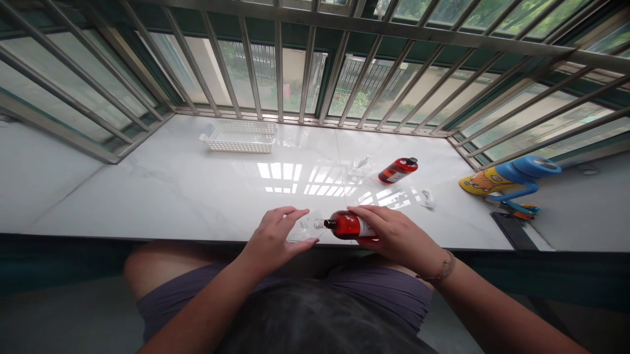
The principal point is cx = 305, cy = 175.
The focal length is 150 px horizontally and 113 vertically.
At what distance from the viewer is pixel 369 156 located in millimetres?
501

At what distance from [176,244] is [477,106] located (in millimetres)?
1406

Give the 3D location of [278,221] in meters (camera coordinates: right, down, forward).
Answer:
(-0.049, 0.111, 0.275)

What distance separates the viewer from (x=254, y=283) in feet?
0.78

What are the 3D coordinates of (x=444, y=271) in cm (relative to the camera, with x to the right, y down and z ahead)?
(20.1, 18.4, 21.8)

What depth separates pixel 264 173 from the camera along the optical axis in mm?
1309

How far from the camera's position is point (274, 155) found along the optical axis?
1.00 metres

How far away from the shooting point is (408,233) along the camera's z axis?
0.25 metres

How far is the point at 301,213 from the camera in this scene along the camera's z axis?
0.30 meters

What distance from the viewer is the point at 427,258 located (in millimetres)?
230

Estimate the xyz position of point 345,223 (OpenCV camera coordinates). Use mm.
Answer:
(77, 121, 287)

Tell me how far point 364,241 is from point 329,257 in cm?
87.4

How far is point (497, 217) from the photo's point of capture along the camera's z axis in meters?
0.53

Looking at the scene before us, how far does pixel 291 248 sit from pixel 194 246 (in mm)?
420

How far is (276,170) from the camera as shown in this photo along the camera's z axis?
49.62 inches

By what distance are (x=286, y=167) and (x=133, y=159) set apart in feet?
2.64

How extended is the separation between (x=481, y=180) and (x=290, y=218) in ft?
2.29
